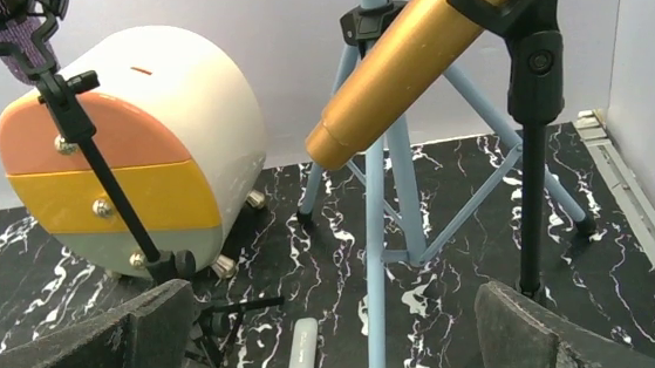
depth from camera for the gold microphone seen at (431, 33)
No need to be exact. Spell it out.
Two hundred fifteen millimetres

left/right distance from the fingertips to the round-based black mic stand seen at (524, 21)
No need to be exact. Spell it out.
Right seventy-nine millimetres

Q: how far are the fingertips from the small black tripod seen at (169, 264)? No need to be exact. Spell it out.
Two hundred eighty-two millimetres

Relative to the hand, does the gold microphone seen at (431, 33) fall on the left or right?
Right

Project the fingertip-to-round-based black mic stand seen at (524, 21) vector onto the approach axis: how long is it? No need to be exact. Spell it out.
One hundred twenty millimetres

